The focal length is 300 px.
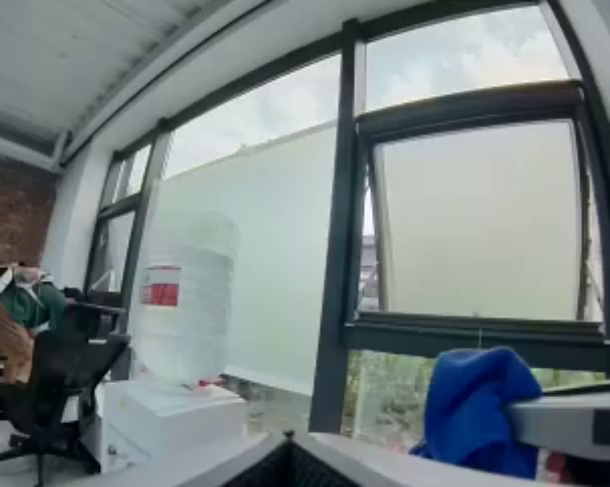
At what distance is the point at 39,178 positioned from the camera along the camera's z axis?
2973mm

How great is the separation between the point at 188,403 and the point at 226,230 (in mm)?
454

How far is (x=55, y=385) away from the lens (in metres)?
1.089

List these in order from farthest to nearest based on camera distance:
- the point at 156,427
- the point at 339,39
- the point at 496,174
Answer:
1. the point at 339,39
2. the point at 496,174
3. the point at 156,427

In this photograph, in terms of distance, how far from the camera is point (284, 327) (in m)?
1.282

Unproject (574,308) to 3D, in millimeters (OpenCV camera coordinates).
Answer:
(856, 178, 774)

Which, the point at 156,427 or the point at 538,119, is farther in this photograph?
the point at 538,119

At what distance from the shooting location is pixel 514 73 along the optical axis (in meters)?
1.008

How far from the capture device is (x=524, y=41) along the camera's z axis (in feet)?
3.324

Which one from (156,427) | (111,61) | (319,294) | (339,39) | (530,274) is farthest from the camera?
(111,61)

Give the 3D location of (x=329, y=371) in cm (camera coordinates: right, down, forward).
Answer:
(8.8, 44.6, 100.0)

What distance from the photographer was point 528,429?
13.8cm

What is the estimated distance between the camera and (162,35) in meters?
1.869

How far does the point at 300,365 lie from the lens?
1185mm

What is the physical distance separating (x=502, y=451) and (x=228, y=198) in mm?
1722

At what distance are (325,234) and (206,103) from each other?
1542mm

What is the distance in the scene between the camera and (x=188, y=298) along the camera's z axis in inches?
27.13

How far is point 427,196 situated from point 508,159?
1.048 feet

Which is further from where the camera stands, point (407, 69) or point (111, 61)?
point (111, 61)

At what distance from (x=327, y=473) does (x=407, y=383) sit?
3.434 feet

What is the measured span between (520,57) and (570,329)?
1038 millimetres

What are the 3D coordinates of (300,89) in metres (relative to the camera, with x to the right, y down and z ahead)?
(-0.017, -0.869, 1.654)

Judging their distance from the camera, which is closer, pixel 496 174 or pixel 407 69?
pixel 496 174
